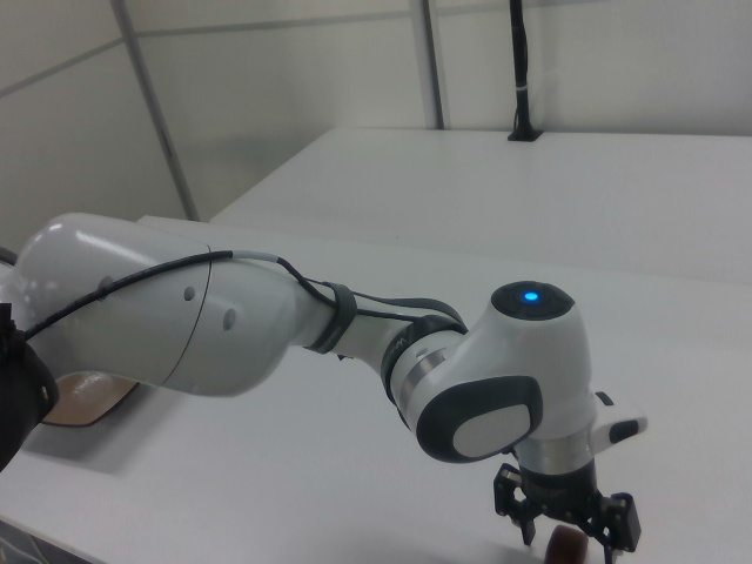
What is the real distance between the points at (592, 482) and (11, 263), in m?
0.559
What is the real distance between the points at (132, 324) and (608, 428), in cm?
44.1
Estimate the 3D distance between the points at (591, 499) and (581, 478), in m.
0.043
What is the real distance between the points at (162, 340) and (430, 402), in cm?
23.2
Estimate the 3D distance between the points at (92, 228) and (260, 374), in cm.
15.3
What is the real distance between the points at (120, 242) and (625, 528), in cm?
54.9
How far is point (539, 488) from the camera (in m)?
0.700
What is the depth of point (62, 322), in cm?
45.3
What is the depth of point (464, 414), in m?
0.586
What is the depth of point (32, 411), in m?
0.437
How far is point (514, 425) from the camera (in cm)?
60.3
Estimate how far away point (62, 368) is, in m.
0.468
